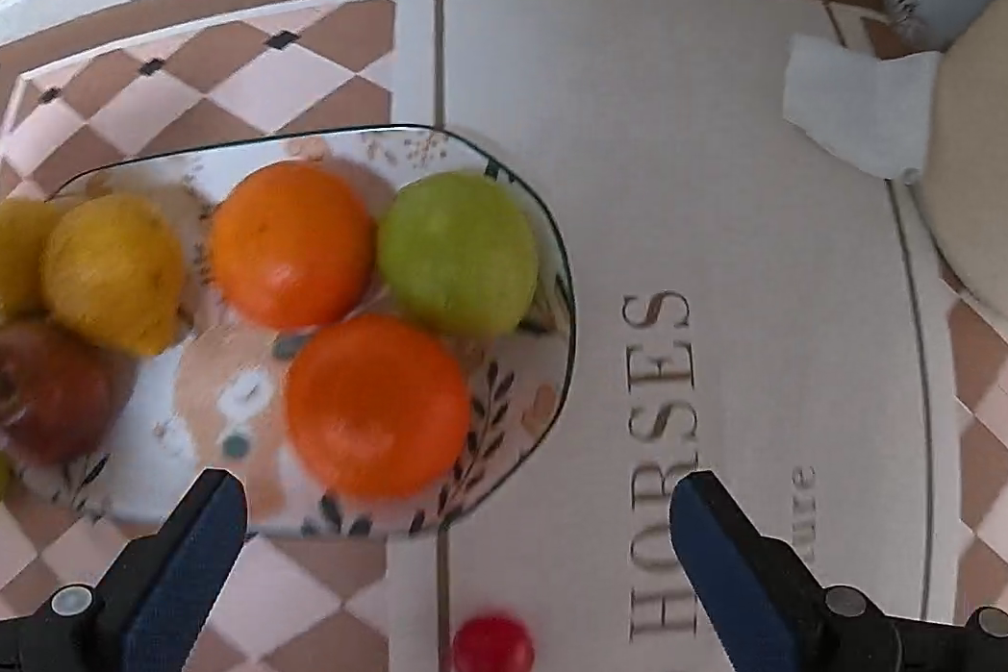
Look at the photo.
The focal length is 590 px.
Query: Suppose the dark red apple located at [45, 389] and the orange located at [376, 398] swapped positions. From the camera's view, which side of the dark red apple located at [45, 389] would the orange located at [376, 398] sit on, right or left?
Result: left
Query: Cropping slivers off the image's upper edge, which object is lost sooner, the green apple located at [457, 241] or the dark red apple located at [45, 389]?
Result: the green apple
Query: If the image were cropped to keep only x >= width / 2, would the part of the patterned plate located at [206, 402] be cut out?
Result: yes
Query: Would sliding the orange located at [376, 398] a little rightward in the image bring it nearer to the dark red apple located at [45, 389]?
Result: no
Query: Of the two upright gridlines in a rule-of-thirds overlay, which one, right or left, is more distant from the patterned plate located at [206, 402]?
Result: right
Query: Compared with the orange located at [376, 398], does the green apple located at [457, 241] have more room between it and the photo's top edge?
Result: no
